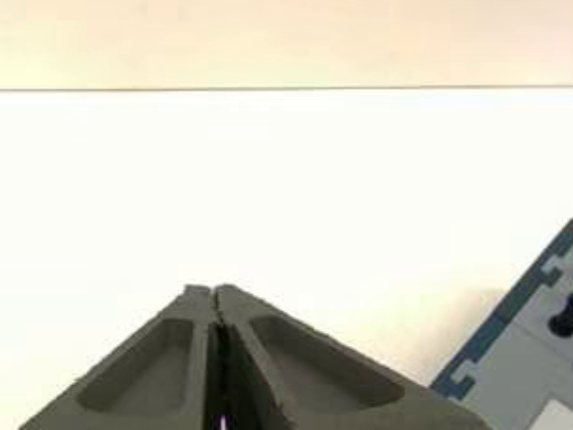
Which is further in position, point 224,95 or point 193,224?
point 224,95

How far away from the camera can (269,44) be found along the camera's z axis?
656mm

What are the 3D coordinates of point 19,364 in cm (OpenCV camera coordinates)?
(-16.4, 9.2, 48.8)

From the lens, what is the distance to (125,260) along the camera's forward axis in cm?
55.3

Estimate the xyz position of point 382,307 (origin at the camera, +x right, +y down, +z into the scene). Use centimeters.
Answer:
(6.0, 6.0, 55.1)

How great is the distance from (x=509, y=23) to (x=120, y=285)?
371 millimetres

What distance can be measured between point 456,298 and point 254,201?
153 mm

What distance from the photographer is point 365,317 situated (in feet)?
1.784

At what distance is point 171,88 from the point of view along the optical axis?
67.4 cm

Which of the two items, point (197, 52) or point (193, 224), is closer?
point (193, 224)

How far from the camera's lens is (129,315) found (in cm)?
52.3

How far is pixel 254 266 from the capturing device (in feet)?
1.843

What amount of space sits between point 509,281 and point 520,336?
0.117 m

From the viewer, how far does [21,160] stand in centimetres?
60.2

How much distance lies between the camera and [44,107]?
0.644 m

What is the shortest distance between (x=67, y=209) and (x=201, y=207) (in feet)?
0.318

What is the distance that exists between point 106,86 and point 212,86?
88 mm

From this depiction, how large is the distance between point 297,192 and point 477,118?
177 mm

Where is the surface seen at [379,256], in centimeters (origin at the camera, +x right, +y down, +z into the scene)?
(6.0, 2.8, 58.0)

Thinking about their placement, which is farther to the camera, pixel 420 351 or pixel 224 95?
pixel 224 95

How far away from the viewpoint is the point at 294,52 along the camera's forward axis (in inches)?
26.17
